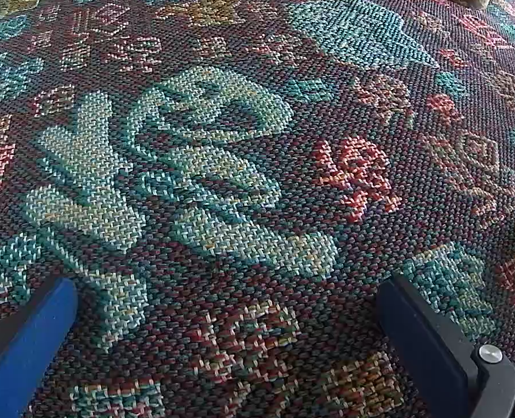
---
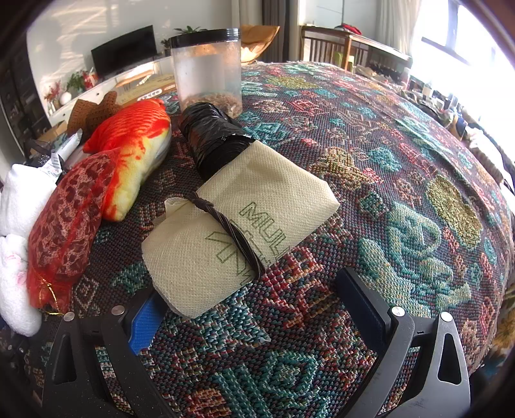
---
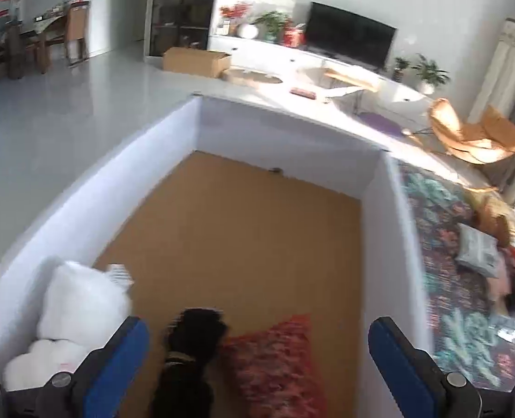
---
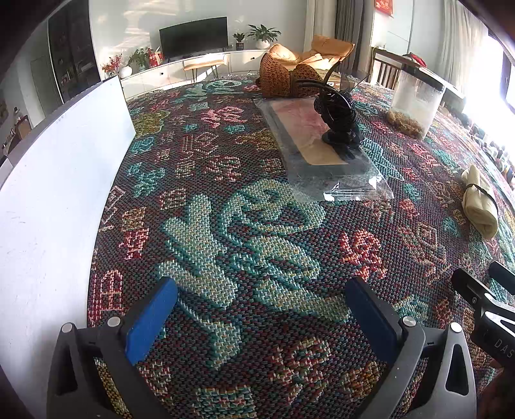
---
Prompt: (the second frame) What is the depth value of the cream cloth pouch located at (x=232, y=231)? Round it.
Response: 0.09m

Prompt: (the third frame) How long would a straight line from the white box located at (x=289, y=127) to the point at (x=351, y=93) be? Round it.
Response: 2.59m

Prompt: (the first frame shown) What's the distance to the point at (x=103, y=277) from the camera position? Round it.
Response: 0.11m

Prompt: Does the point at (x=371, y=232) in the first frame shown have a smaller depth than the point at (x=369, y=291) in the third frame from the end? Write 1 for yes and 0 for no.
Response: 0

